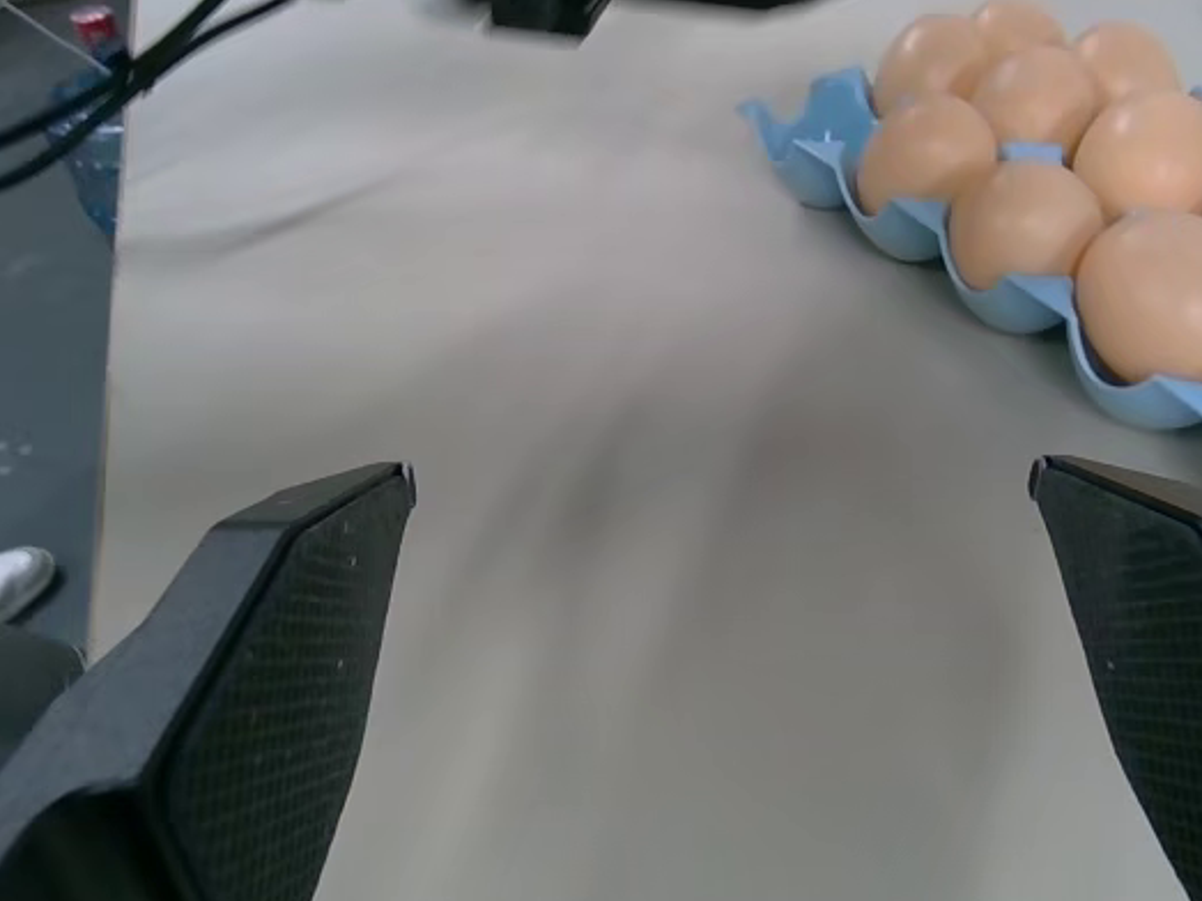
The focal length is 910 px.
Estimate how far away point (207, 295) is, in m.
0.304
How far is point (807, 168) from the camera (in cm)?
31.5
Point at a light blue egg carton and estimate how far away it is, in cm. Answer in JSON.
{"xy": [814, 152], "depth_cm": 30.1}
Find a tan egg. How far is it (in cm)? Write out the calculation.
Pixel: (1177, 302)
Edge pixels: (1176, 375), (1182, 214)
Span in the image = sqrt((1182 - 1176)^2 + (375 - 214)^2) = 161 px
Physical span: about 4.3 cm
Distance from the camera = focal length * physical span / span in the image = 910 * 4.3 / 161 = 24.3 cm
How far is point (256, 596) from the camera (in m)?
0.067
